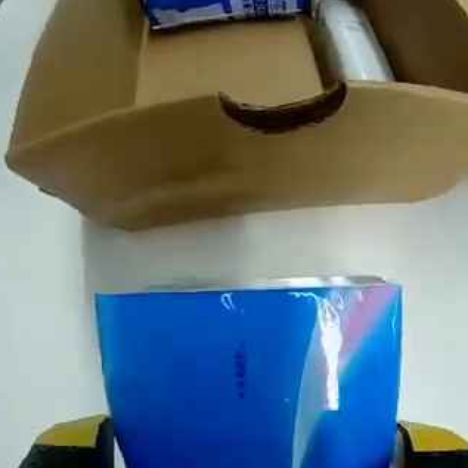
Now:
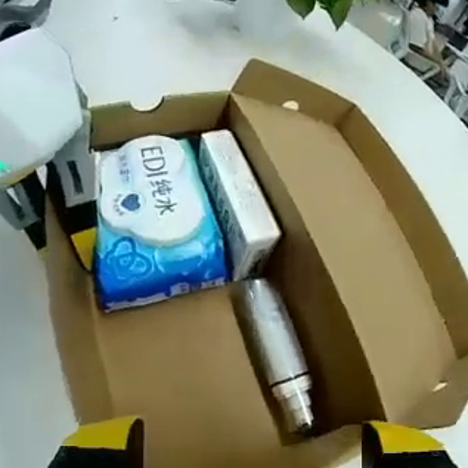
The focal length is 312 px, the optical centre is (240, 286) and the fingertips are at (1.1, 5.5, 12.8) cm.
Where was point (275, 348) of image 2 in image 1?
[351, 53]
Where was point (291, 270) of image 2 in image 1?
out of view
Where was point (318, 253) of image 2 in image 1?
out of view
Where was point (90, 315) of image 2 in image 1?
[138, 35]
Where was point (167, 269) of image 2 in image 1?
out of view
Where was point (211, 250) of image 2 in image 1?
out of view
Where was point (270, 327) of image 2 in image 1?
[348, 34]
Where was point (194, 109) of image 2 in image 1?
out of view
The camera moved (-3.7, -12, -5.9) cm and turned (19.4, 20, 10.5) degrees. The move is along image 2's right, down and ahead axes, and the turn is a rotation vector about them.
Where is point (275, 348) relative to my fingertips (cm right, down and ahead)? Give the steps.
Same point in image 1: (351, 53)
Lens distortion: too large to triangulate
Depth by eye ≈ 22.1 cm
Right of the camera = (x − centre x) × depth / focal length = (275 − 240) × 22.1 / 312 = 2.5 cm
Down from the camera = (y − centre y) × depth / focal length = (348 − 286) × 22.1 / 312 = 4.4 cm
Offset = (right, down, depth) − fingertips = (2.5, 4.4, 22.1) − (1.1, 5.5, 12.8) = (1.4, -1.1, 9.3) cm
Between the fingers? no
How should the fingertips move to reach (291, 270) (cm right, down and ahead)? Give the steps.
Same point in image 1: out of view, so can't triangulate
Depth by eye ≈ 21.7 cm
Right of the camera = (x − centre x) × depth / focal length = (291 − 240) × 21.7 / 312 = 3.5 cm
Down from the camera = (y − centre y) × depth / focal length = (270 − 286) × 21.7 / 312 = -1.1 cm
Offset = (right, down, depth) − fingertips = (3.5, -1.1, 21.7) − (1.1, 5.5, 12.8) = (2.4, -6.6, 8.9) cm
Between the fingers? no
